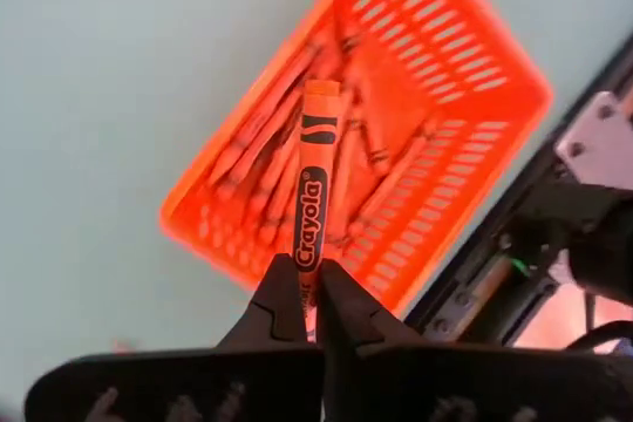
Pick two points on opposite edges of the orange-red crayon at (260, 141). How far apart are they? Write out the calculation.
Actual span ≈ 6.7 cm
Edges: (219, 197), (299, 90)
Span in the image = sqrt((299 - 219)^2 + (197 - 90)^2) = 134 px
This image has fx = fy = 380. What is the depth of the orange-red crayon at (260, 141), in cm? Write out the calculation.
Distance = focal length * actual span / span in the image = 380 * 6.7 / 134 = 19.0 cm
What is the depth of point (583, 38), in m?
0.24
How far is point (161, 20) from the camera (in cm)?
17.5
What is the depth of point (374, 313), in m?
0.07
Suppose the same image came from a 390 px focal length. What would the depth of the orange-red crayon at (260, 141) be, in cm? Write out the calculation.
Distance = focal length * actual span / span in the image = 390 * 6.7 / 134 = 19.5 cm
